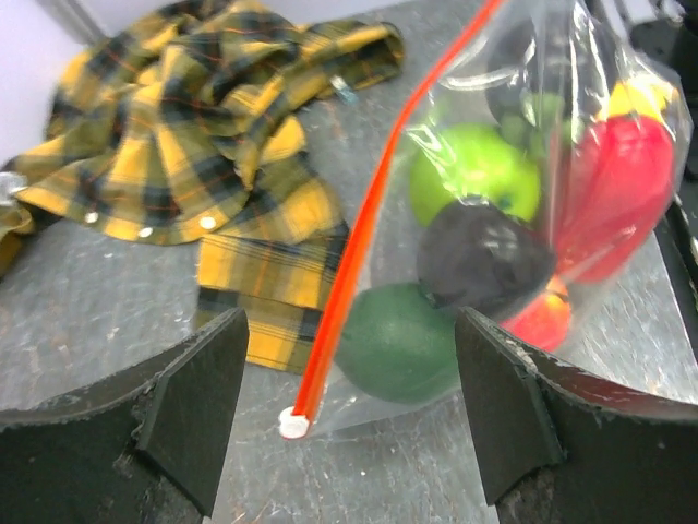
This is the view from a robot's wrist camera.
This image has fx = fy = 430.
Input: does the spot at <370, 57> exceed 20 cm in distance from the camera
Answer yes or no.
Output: yes
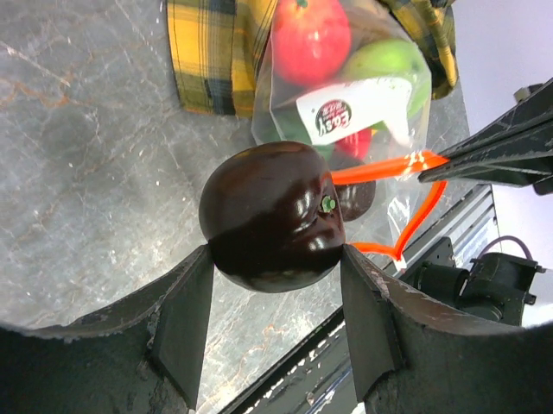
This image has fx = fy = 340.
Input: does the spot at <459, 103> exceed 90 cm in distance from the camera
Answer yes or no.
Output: no
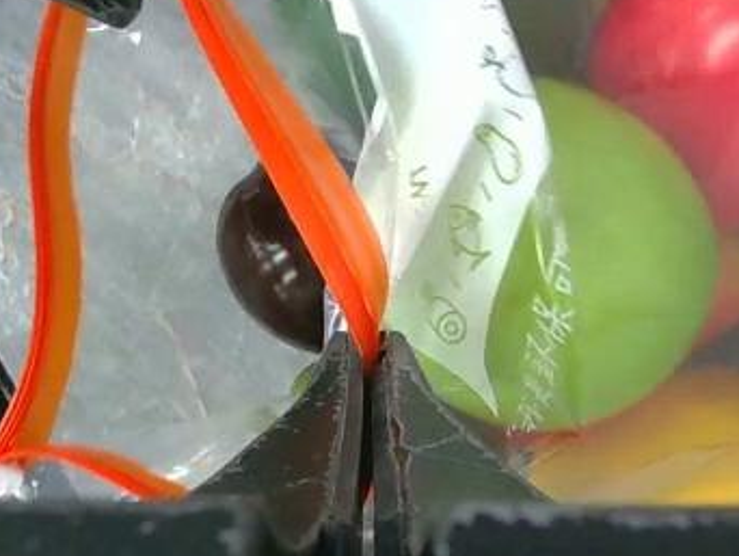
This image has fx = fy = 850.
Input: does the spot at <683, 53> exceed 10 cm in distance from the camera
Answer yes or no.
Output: yes
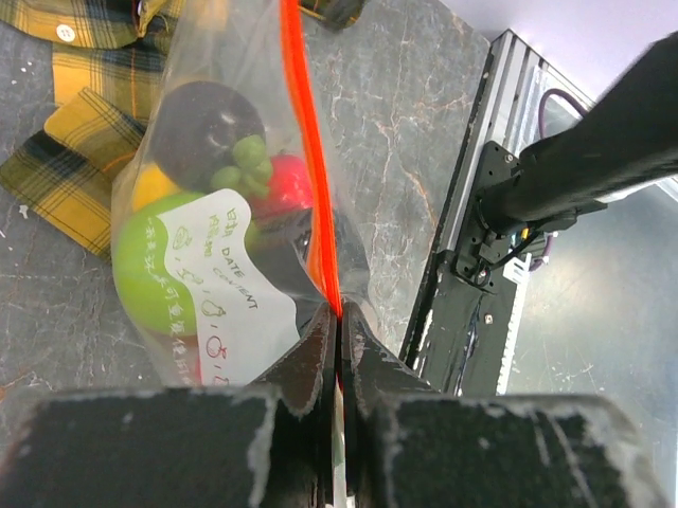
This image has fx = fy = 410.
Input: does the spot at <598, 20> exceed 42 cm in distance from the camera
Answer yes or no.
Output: yes
